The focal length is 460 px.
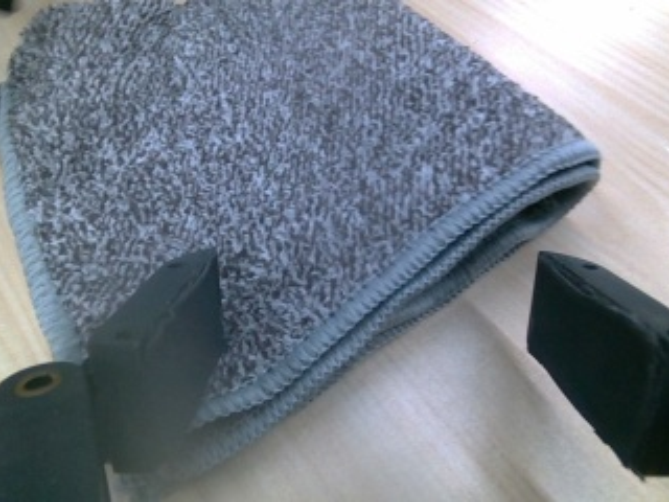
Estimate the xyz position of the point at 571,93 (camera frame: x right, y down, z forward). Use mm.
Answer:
(88, -58, 166)

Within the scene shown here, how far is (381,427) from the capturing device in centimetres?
10.3

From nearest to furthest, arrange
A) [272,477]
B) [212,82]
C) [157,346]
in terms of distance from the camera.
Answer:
[157,346], [272,477], [212,82]

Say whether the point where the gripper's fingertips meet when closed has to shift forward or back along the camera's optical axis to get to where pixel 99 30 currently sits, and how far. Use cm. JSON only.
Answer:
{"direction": "forward", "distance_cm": 2.9}

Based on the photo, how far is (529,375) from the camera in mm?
110

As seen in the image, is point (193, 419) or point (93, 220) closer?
point (193, 419)

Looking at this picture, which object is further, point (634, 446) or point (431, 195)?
point (431, 195)

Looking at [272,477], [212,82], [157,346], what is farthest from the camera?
[212,82]

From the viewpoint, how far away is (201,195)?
10.0cm

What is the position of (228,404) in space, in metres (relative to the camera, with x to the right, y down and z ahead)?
(-0.018, 0.026, 0.077)

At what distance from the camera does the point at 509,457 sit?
10.0 centimetres

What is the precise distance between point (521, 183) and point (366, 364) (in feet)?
0.181

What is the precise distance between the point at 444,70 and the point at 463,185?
0.099 ft

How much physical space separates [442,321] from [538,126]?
52mm

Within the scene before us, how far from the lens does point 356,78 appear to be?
0.114 metres

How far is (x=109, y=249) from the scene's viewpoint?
96mm

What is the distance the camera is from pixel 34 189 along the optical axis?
0.106 m

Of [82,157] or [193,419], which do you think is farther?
[82,157]

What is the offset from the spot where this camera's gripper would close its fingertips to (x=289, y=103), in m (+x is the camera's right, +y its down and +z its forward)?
(-0.020, -0.046, 0.002)

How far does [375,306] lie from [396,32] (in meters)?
0.077

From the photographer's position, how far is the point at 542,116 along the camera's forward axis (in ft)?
0.310

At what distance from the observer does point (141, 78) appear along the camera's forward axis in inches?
5.07

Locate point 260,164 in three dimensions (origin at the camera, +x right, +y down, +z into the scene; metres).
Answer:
(-0.017, -0.020, 0.102)

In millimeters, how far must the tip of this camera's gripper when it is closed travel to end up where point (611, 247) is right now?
73

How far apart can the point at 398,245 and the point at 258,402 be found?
4.1 cm

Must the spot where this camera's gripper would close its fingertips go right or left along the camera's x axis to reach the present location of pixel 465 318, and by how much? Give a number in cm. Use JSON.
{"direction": "right", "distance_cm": 2.5}

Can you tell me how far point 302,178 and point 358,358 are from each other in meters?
0.045
